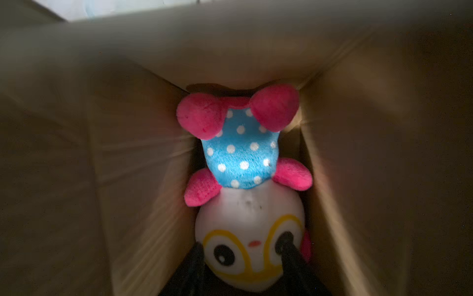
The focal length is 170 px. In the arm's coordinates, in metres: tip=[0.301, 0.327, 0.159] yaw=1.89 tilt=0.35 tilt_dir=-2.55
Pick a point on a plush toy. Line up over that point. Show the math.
Plush toy: pixel (240, 153)
Where the gripper would land: (244, 206)
Error right in the image ≈ -0.005 m
Error up in the image ≈ 0.044 m
Image right, in the arm's axes = (cos(yaw), sin(yaw)) = (cos(1.89), sin(1.89)) = (-0.314, 0.949)
Image up, in the arm's axes = (-sin(yaw), cos(yaw)) = (-0.949, -0.314)
Move = error right × image right + error up × image up = -0.005 × (-0.314, 0.949) + 0.044 × (-0.949, -0.314) = (-0.040, -0.019) m
Goal = tip + move = (0.301, 0.327) + (-0.040, -0.019) = (0.261, 0.308) m
Distance to move = √((-0.040)² + (-0.019)²) = 0.044 m
Lined up already (within 0.02 m)? 0.044 ≥ 0.02, so no
